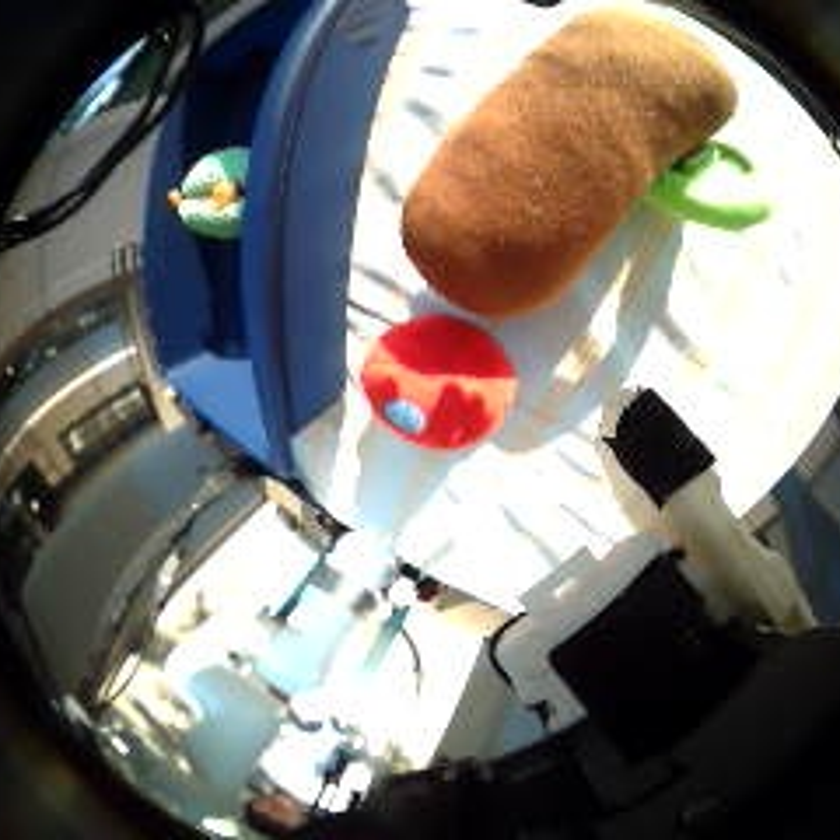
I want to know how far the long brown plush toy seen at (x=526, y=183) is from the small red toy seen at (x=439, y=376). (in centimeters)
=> Roughly 8.5 centimeters
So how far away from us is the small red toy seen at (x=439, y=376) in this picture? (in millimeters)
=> Roughly 123 millimeters
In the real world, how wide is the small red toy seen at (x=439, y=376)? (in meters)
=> Roughly 0.073 meters
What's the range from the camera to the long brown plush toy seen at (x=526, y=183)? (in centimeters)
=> Roughly 6.1 centimeters
